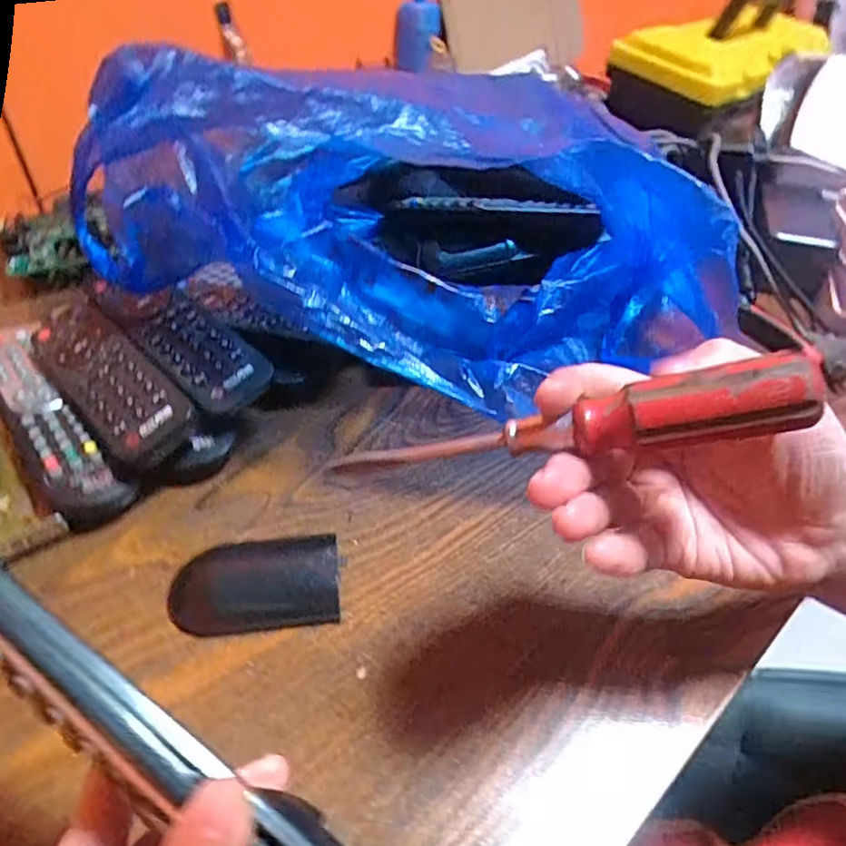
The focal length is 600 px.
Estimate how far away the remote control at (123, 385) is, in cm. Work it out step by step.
Opposite edges: (47, 319), (174, 452)
Physical span parallel to the image plane ~ 10.7 cm
Span in the image = sqrt((174 - 47)**2 + (452 - 319)**2) = 184 px
Distance = focal length * physical span / span in the image = 600 * 10.7 / 184 = 34.9 cm
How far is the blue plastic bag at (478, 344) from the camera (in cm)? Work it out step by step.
Opposite edges: (87, 101), (738, 328)
Physical span parallel to the image plane ~ 45.9 cm
Span in the image = sqrt((738 - 87)**2 + (328 - 101)**2) = 689 px
Distance = focal length * physical span / span in the image = 600 * 45.9 / 689 = 40.0 cm
